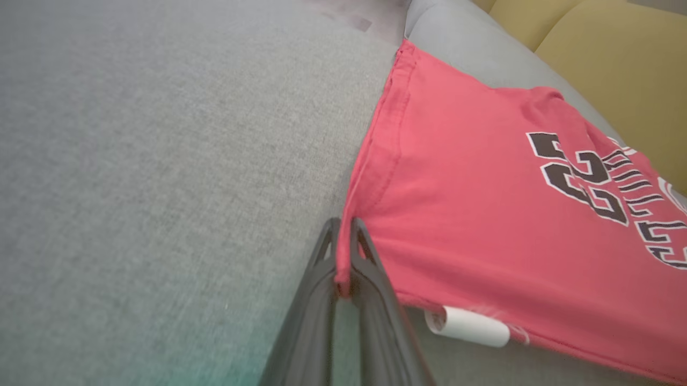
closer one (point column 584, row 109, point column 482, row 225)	point column 482, row 225
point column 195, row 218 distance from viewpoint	0.11 m
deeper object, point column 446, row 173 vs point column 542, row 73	point column 542, row 73
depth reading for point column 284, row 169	0.14 m
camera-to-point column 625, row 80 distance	0.76 m
